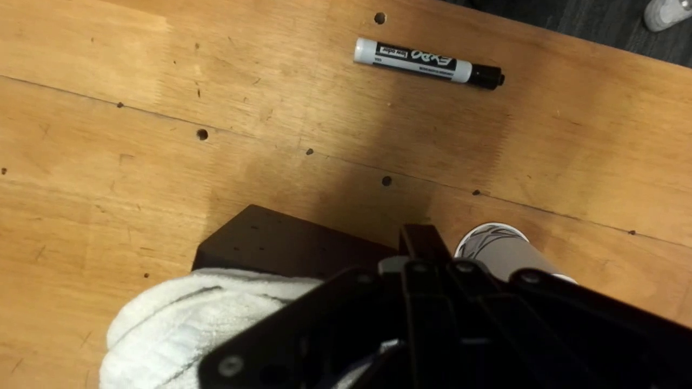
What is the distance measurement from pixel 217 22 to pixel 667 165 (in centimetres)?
39.6

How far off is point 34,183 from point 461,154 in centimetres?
36.0

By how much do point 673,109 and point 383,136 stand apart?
244mm

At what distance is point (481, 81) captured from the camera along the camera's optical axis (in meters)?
0.32

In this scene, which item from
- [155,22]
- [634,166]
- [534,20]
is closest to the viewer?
[155,22]

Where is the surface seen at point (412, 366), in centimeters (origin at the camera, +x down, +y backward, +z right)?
(3.3, -7.7, 1.3)

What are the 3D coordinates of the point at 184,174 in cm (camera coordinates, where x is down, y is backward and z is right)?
(-1.9, -33.5, -13.8)

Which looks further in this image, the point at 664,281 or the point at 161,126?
the point at 664,281

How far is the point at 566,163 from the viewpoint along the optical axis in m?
0.34

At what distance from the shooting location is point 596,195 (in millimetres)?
344

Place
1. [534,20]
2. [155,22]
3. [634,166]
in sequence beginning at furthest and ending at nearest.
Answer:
[534,20], [634,166], [155,22]

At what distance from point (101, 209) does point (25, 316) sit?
0.12m

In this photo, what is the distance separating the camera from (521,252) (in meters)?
0.29

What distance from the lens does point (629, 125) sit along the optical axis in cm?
33.5

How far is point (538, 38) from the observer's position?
1.059 feet

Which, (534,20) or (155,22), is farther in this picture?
(534,20)

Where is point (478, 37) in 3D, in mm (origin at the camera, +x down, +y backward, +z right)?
(-130, -322, 106)

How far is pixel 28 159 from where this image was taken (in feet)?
1.08

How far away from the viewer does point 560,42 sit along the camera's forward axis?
323mm

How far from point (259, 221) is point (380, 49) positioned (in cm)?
16.1

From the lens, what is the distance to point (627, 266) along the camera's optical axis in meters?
0.35

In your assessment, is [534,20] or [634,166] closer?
[634,166]

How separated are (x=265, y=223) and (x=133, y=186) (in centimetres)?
13.1
